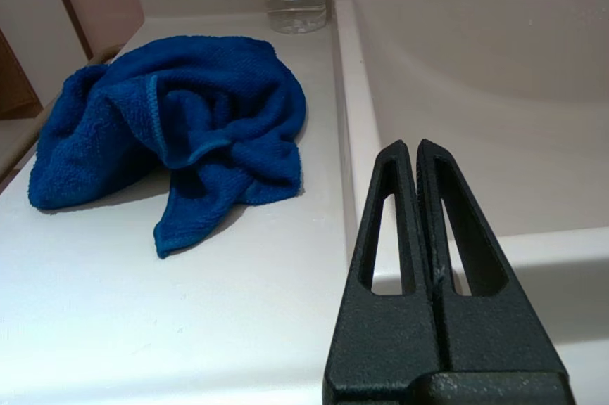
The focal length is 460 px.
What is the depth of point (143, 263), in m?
0.229
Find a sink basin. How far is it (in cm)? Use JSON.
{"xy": [553, 94], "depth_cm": 47.8}
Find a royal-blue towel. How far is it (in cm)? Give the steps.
Position in the image: (174, 121)
Edges: (28, 199), (304, 93)
Apparent size = √((304 − 28)² + (199 − 93)²) = 296 px
Real size ≈ 17.6 cm
Distance = focal length × real size ÷ apparent size = 460 × 17.6 ÷ 296 = 27.4 cm
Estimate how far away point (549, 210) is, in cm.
35.1
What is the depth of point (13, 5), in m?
0.482
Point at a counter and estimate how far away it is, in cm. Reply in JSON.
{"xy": [96, 311], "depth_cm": 20.9}
